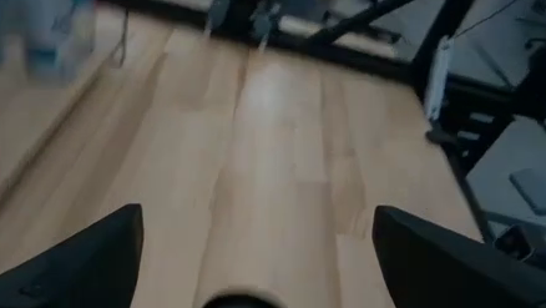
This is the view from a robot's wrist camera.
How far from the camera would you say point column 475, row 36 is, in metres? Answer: 4.234 metres
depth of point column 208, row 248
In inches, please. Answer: 15.5 inches
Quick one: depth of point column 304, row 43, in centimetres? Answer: 79.6 centimetres
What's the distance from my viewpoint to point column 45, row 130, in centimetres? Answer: 38.5 centimetres
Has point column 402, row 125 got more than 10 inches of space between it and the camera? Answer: Yes
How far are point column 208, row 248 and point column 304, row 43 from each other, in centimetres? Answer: 52.2 centimetres
